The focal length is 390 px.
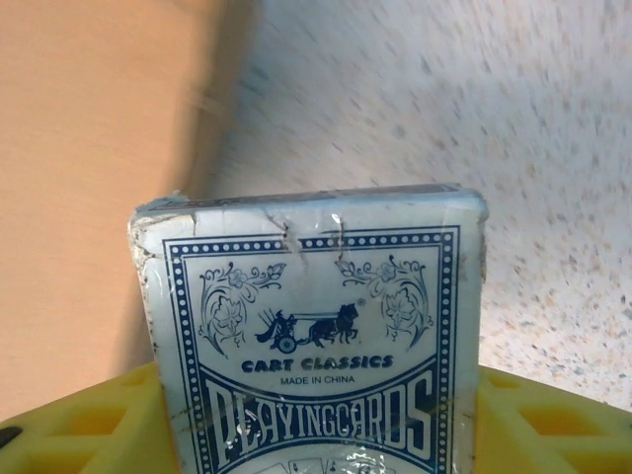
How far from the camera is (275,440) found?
0.073m

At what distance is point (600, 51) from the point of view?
0.580 feet

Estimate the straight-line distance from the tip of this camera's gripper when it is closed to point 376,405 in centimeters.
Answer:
2.4

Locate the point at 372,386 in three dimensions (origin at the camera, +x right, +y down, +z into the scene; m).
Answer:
(0.010, 0.027, 0.071)

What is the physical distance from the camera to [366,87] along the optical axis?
0.598 ft

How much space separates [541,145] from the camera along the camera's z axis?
0.589 ft

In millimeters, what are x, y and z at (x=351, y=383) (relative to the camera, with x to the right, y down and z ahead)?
(6, 26, 71)

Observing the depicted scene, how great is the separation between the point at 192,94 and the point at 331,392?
0.539ft

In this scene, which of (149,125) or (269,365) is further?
(149,125)

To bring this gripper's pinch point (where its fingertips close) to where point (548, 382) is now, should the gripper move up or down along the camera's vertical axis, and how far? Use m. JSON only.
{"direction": "down", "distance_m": 0.033}

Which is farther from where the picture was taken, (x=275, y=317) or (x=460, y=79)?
(x=460, y=79)

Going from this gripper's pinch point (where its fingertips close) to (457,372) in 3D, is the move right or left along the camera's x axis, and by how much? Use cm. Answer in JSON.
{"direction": "right", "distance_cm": 2.4}

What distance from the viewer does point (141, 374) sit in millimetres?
84

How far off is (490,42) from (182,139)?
15.3 centimetres

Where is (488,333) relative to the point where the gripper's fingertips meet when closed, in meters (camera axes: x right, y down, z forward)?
(0.080, 0.009, 0.090)

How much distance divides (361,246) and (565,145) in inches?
6.40

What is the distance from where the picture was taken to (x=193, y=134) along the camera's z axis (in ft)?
0.613

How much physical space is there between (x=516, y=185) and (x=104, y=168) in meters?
0.199

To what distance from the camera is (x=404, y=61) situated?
181 millimetres

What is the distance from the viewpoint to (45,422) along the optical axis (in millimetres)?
66

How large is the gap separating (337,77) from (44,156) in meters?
0.149

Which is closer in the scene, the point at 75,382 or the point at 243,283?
the point at 243,283

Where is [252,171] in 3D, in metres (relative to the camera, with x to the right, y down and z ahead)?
(-0.031, -0.033, 0.186)

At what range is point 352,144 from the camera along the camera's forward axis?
0.602 feet
